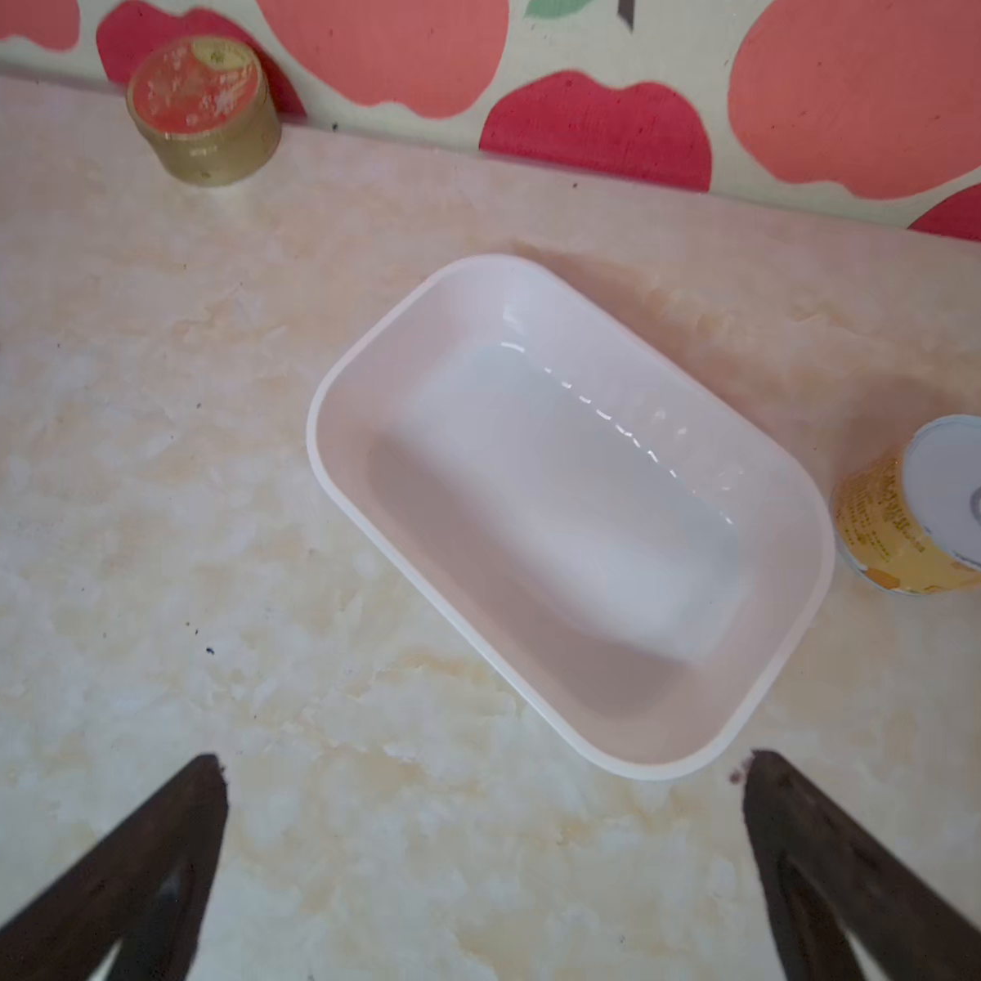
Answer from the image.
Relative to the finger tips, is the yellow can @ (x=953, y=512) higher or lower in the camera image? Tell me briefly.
In the camera image, the yellow can @ (x=953, y=512) appears higher than the finger tips.
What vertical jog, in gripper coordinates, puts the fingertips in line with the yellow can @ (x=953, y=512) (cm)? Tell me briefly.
Move the gripper 4.4 cm down.
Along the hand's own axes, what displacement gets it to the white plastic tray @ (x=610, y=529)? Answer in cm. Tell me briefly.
Move 7.5 cm right, 8.4 cm down and 21.5 cm forward.
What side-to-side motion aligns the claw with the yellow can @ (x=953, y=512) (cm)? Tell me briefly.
Roughly 22.3 cm right for the yellow can @ (x=953, y=512).
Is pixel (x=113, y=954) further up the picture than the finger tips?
No.
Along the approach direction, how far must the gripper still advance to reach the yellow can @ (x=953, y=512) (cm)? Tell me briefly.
16.5 cm more.
